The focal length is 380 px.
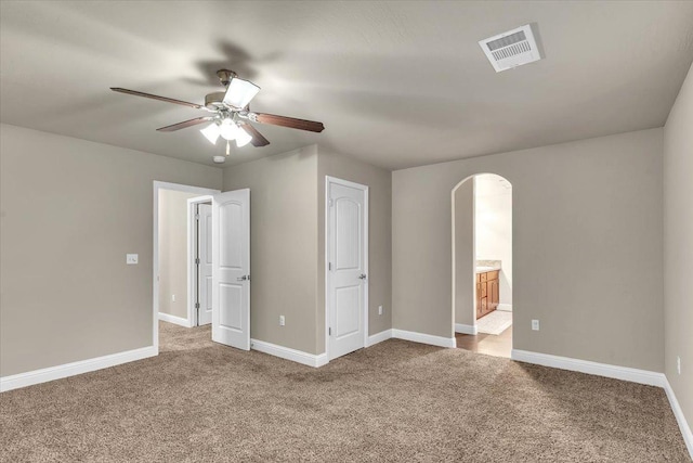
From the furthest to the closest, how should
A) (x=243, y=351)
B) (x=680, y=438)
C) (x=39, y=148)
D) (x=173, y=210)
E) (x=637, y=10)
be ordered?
(x=173, y=210), (x=243, y=351), (x=39, y=148), (x=680, y=438), (x=637, y=10)

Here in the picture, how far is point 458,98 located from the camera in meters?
2.79

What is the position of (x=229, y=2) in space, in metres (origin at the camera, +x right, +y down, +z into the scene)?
(-0.53, -1.03, 1.71)

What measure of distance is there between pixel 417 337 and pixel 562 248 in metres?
2.13

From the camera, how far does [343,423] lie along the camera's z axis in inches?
108

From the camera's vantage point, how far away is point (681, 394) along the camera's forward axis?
2.71 m

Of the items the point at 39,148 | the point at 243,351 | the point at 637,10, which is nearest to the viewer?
the point at 637,10

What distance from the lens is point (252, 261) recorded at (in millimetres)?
4758

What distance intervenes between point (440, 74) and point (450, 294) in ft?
10.3

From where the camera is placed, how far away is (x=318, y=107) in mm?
2979

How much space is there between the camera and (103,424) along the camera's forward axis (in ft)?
9.01

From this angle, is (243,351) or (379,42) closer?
(379,42)

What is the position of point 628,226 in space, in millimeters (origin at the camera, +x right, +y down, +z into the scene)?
(2690, -52, 3617)

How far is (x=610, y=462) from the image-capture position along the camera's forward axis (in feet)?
7.45

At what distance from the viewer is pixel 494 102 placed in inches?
113

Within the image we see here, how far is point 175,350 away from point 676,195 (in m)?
5.20

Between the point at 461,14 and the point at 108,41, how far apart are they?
71.7 inches

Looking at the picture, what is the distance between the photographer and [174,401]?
313 centimetres

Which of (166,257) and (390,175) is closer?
(390,175)

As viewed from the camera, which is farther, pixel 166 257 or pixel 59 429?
pixel 166 257

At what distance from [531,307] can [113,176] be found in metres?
4.78

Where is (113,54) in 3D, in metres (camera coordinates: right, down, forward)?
(-1.32, -1.00, 2.14)

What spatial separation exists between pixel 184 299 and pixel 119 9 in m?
5.15
